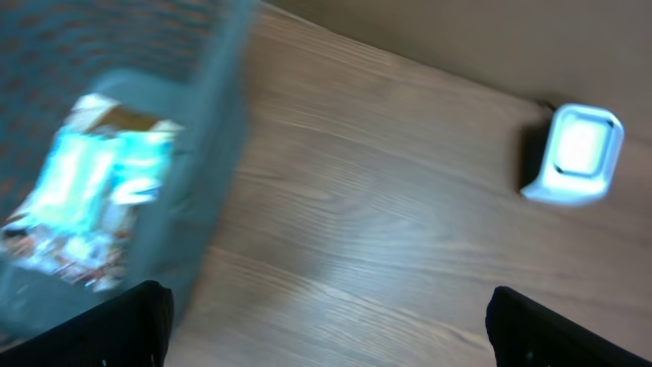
- What's the z-distance of pixel 617,344 from the camera? (Unit: cm) Just the number.
= 47.5
- Need depth of pixel 275,153 from the camera. (Unit: cm) Just the number.
= 49.4
- Pixel 252,188 vs pixel 112,284: is the first one farther from the camera?
= yep
- How far away does pixel 576,308 sit from the point where this was shot? (Unit: cm) Just the number.
= 48.1
- How far is pixel 501,257 from where the picture was taken? (Unit: cm) Just the number.
= 48.8
- Estimate how far from the lens pixel 266,162 is. (Unit: cm) Just the number.
= 49.0
